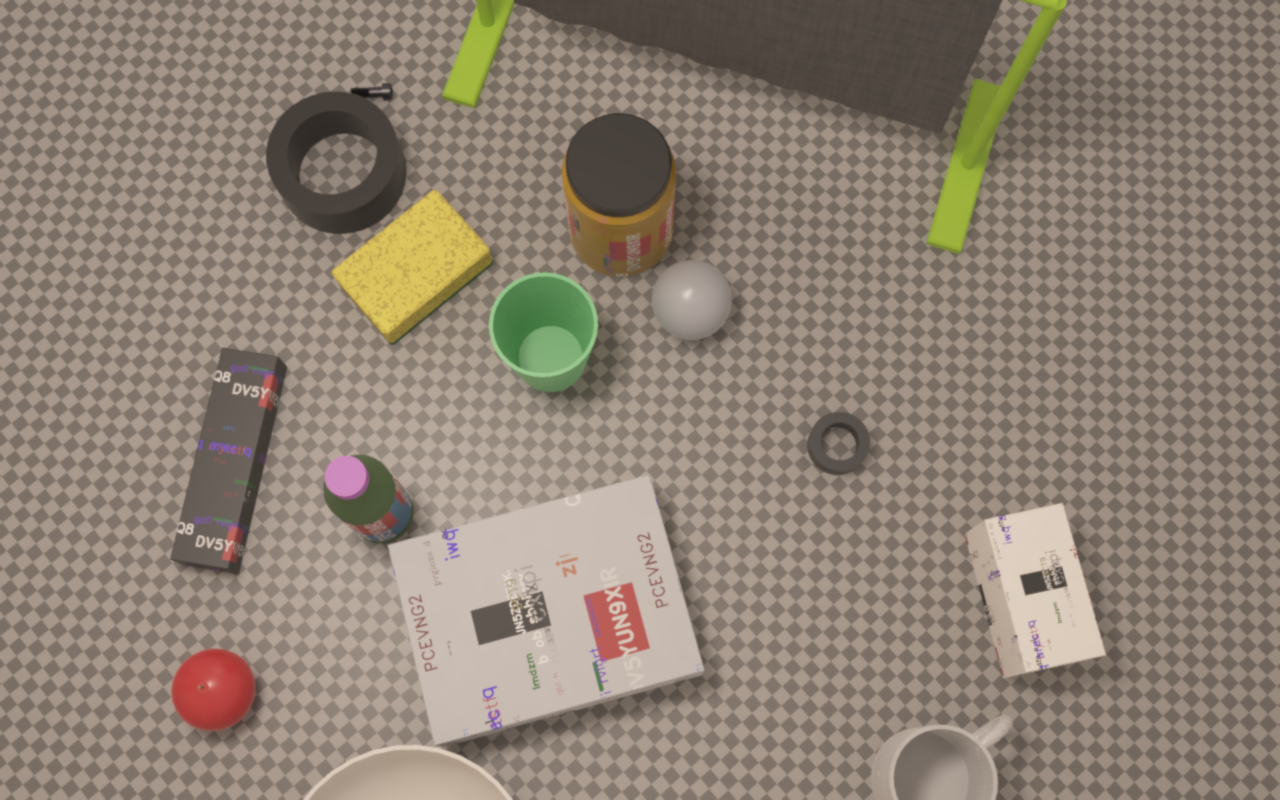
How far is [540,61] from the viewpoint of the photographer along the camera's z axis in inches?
52.39

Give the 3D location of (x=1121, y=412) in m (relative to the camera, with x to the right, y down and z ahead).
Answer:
(0.406, 0.011, 1.254)

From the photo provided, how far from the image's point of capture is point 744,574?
1221 mm

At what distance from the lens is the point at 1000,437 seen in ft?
4.10

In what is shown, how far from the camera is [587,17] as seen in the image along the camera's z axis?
1234 mm

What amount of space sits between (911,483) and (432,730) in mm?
439

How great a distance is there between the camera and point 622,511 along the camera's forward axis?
46.11 inches

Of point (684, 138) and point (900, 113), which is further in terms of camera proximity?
point (684, 138)

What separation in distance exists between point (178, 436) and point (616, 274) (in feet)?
1.29

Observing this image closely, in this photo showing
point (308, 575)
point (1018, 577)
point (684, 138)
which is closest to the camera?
point (1018, 577)

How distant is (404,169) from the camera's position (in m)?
1.29

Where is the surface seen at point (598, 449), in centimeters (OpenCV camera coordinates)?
(-3.5, 4.2, 124.6)

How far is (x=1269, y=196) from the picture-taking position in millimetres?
1300

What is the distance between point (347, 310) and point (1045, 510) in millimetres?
601

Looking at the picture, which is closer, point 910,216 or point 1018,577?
point 1018,577

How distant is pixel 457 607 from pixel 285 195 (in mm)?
380

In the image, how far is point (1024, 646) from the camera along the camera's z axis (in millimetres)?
1132
